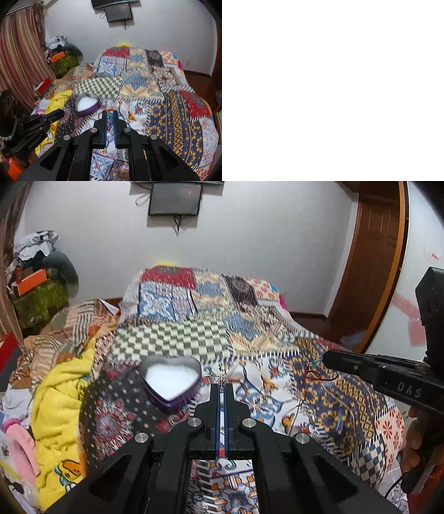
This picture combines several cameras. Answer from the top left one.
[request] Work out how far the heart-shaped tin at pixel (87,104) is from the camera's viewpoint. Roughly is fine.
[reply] 32 centimetres
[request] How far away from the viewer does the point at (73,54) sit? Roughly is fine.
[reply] 150 centimetres
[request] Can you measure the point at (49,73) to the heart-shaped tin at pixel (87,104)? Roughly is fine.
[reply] 168 centimetres
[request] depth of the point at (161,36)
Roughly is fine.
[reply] 97 centimetres
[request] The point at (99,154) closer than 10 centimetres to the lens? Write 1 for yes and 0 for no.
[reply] 0
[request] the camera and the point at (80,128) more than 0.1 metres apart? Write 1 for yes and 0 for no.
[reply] 1
